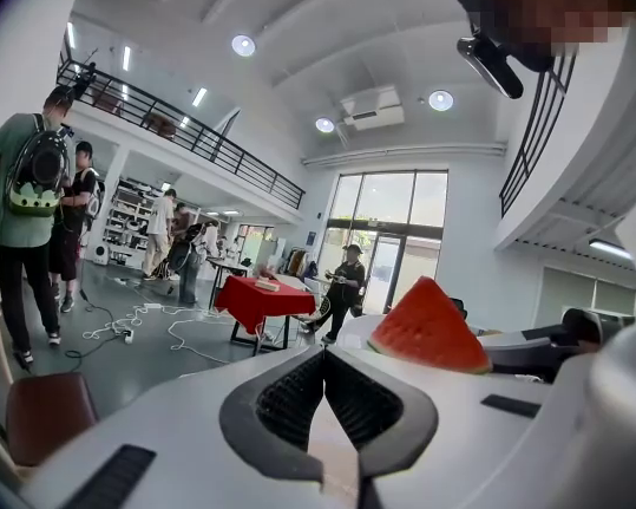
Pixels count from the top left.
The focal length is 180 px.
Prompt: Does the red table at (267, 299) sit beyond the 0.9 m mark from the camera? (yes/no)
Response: yes

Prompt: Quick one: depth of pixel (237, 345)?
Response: about 1.74 m

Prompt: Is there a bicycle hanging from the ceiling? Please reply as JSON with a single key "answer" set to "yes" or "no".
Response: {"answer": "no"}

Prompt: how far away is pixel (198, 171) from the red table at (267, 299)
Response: about 3.84 m

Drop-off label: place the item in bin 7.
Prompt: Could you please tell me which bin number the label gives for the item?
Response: The label says the item should go in bin 7.

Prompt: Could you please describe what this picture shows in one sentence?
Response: A gripper's dark jaws reach over a pale surface with a red wedge that looks like a slice of watermelon, while several people stand or sit in a bright, high-ceilinged room with a railed upper level.

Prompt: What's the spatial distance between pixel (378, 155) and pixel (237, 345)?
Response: about 5.51 m

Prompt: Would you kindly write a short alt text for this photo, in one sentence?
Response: Wide-angle view from a gripper in a bright, busy workshop-like hall.

